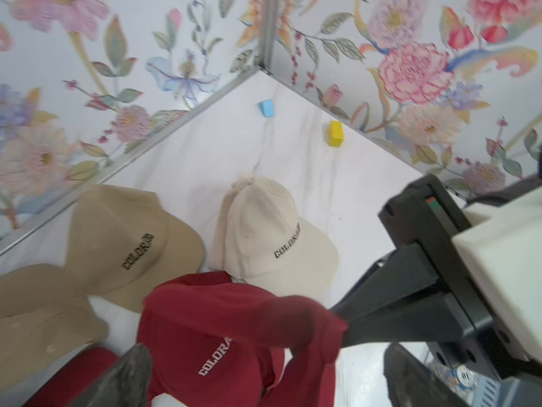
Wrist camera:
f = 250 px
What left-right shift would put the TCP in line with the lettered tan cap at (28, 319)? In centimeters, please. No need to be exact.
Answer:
About 32 centimeters left.
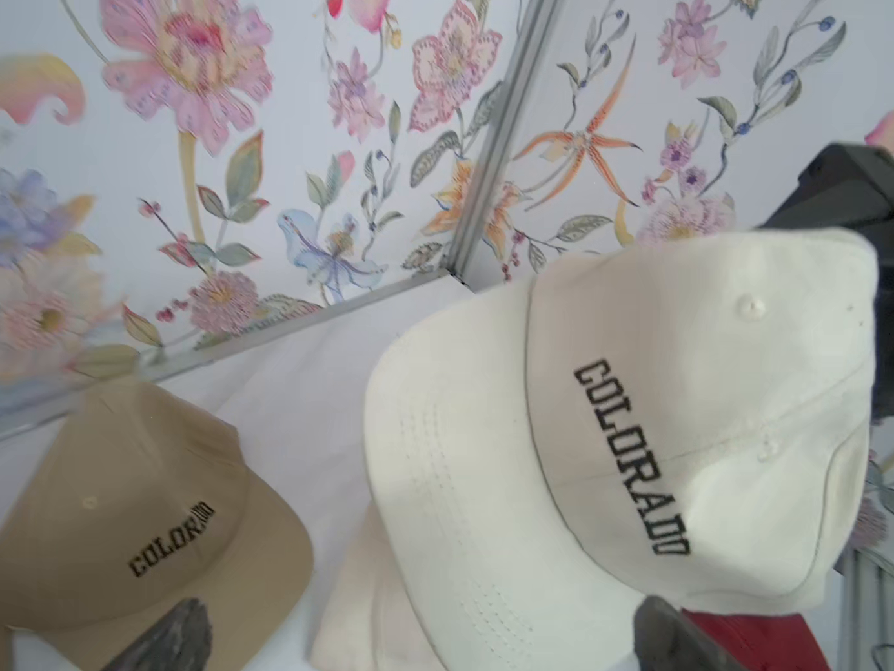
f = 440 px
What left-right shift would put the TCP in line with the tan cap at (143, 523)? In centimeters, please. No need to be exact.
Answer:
About 20 centimeters left.
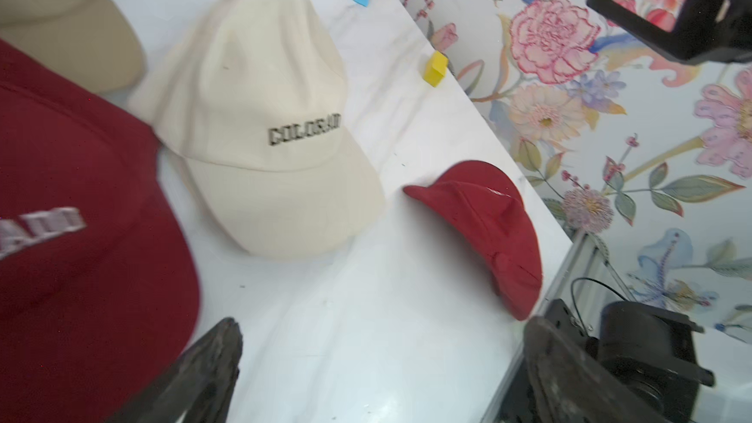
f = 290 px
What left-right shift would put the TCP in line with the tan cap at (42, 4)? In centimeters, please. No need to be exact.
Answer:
About 29 centimeters left.
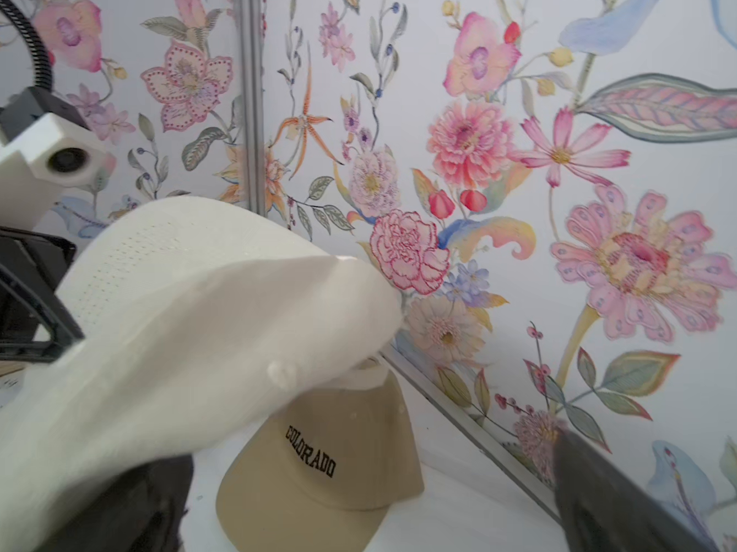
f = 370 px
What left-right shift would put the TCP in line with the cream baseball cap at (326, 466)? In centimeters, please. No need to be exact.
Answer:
About 5 centimeters left.
